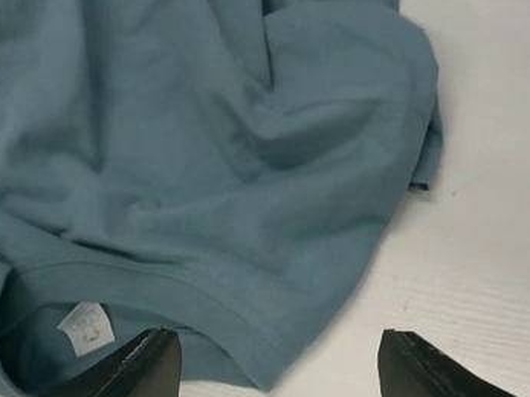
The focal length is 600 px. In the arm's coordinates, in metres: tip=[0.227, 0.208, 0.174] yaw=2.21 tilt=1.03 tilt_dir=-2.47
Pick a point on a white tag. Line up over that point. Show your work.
White tag: pixel (87, 327)
Where the gripper would land: (304, 354)
Error right in the image ≈ -0.119 m
Error up in the image ≈ 0.016 m
Image right, in the arm's axes = (cos(yaw), sin(yaw)) = (cos(2.21), sin(2.21)) = (-0.597, 0.803)
Image up, in the arm's axes = (-sin(yaw), cos(yaw)) = (-0.803, -0.597)
Move = error right × image right + error up × image up = -0.119 × (-0.597, 0.803) + 0.016 × (-0.803, -0.597) = (0.058, -0.105) m
Goal = tip + move = (0.227, 0.208) + (0.058, -0.105) = (0.285, 0.103) m
Length of the move = √(0.058² + (-0.105)²) = 0.120 m
Already lined up (within 0.02 m)? 0.120 ≥ 0.02, so no
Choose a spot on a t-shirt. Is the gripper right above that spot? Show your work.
T-shirt: pixel (168, 113)
Where the gripper would land: (304, 354)
Error right in the image ≈ -0.074 m
Error up in the image ≈ 0.136 m
Image right, in the arm's axes = (cos(yaw), sin(yaw)) = (cos(2.21), sin(2.21)) = (-0.597, 0.803)
Image up, in the arm's axes = (-sin(yaw), cos(yaw)) = (-0.803, -0.597)
Move = error right × image right + error up × image up = -0.074 × (-0.597, 0.803) + 0.136 × (-0.803, -0.597) = (-0.065, -0.141) m
Goal = tip + move = (0.227, 0.208) + (-0.065, -0.141) = (0.162, 0.067) m
Length of the move = √((-0.065)² + (-0.141)²) = 0.155 m
Lined up (within 0.02 m)? 0.155 ≥ 0.02, so no
